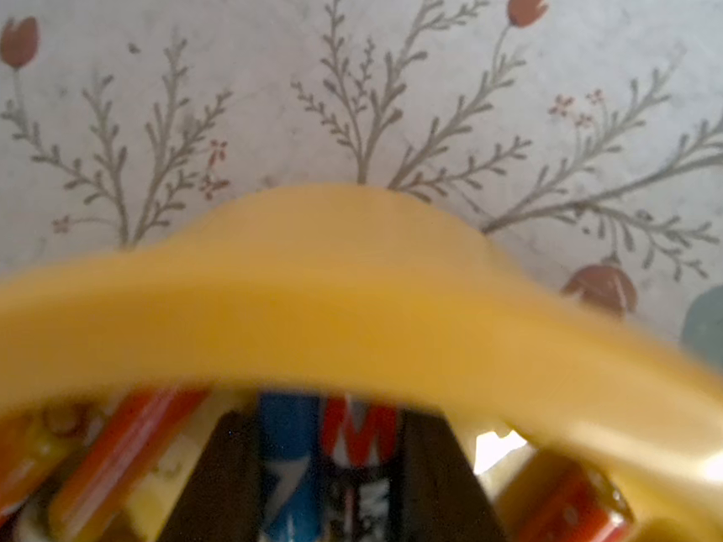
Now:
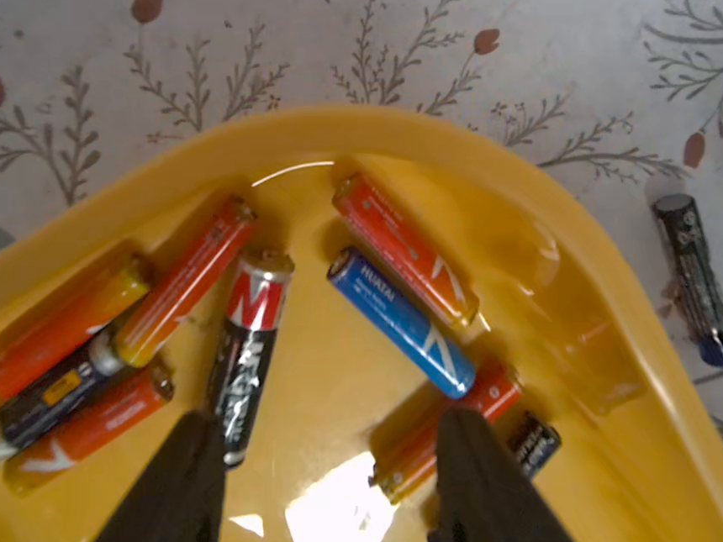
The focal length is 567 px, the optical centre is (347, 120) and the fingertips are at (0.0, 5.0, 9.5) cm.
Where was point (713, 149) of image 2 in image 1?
out of view
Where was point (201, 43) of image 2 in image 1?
[101, 82]
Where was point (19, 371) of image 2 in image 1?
out of view
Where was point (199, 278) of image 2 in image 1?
[149, 427]
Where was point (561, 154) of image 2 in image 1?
[672, 160]
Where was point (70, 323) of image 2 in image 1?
out of view
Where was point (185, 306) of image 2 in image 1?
[140, 460]
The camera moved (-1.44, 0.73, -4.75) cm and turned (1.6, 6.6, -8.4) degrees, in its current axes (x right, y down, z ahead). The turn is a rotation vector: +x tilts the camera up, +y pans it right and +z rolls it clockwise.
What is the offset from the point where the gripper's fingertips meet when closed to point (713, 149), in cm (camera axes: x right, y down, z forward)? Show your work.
Same point in image 1: out of view, so can't triangulate
Depth ≈ 14.4 cm
Right of the camera = (x − centre x) × depth / focal length = (713 − 347) × 14.4 / 567 = 9.3 cm
Down from the camera = (y − centre y) × depth / focal length = (149 − 120) × 14.4 / 567 = 0.7 cm
Offset = (right, down, depth) − fingertips = (9.3, 0.7, 14.4) − (0.0, 5.0, 9.5) = (9.3, -4.3, 4.9) cm
Between the fingers? no
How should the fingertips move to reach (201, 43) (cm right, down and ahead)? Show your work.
Same point in image 1: (101, 82)
Lens distortion: small
With the camera's turn undone = (101, 82) rotated by (-1.6, -6.6, 8.4) degrees = (28, 54)
Parallax in x = 28 − 201 = -173 px
Pixels from centre = 28 − 347 = -319 px
Depth = (focal length × move right − pixels from centre × move ahead) / parallax = (567 × (-1.44) − (-319) × (-4.75)) / (-173) = (-816.48 − 1515.25) / (-173) = -2331.73 / (-173) = 13.5 cm
Right of the camera = (x − centre x) × depth / focal length = (201 − 347) × 13.5 / 567 = -3.5 cm
Down from the camera = (y − centre y) × depth / focal length = (43 − 120) × 13.5 / 567 = -1.8 cm
Offset = (right, down, depth) − fingertips = (-3.5, -1.8, 13.5) − (0.0, 5.0, 9.5) = (-3.5, -6.8, 4.0) cm
Between the fingers? no
